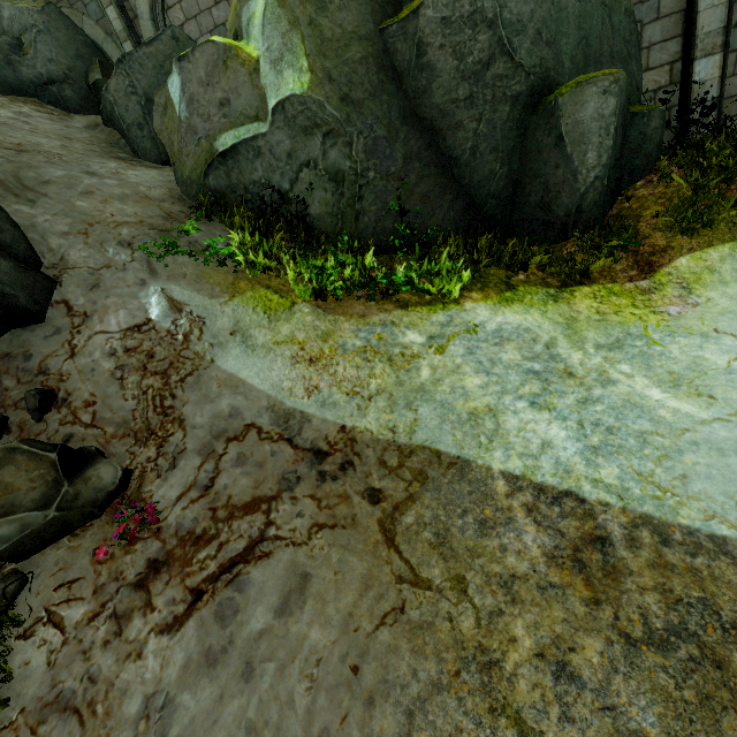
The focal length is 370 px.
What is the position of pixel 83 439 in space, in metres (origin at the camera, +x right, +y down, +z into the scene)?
(-3.23, 0.80, 4.18)

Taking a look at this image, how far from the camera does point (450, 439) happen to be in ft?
12.9

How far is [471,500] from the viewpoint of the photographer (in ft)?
11.3

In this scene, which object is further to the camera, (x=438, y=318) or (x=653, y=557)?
(x=438, y=318)

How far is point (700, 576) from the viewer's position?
2619mm

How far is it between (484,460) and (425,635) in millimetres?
1600

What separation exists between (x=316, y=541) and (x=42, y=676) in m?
2.37

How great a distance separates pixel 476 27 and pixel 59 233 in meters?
7.14

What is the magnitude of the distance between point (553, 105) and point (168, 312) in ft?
21.6

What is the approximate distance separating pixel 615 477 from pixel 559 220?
487 cm

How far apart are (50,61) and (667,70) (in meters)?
15.3

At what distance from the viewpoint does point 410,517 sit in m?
3.44

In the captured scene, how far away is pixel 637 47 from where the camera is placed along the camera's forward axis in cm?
652

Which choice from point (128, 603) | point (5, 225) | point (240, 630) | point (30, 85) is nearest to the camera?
point (240, 630)

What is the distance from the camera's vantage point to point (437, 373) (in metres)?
4.59

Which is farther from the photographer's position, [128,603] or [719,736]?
[128,603]

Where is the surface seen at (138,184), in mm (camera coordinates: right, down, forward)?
(-4483, -3584, 7191)

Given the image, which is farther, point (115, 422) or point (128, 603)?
point (115, 422)

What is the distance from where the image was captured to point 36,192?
20.1 ft

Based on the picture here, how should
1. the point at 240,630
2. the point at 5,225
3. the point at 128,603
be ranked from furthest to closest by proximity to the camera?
the point at 5,225
the point at 128,603
the point at 240,630

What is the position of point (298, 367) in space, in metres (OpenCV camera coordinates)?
(-0.90, -0.01, 4.75)

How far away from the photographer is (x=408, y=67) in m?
6.32

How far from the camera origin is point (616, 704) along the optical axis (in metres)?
2.32
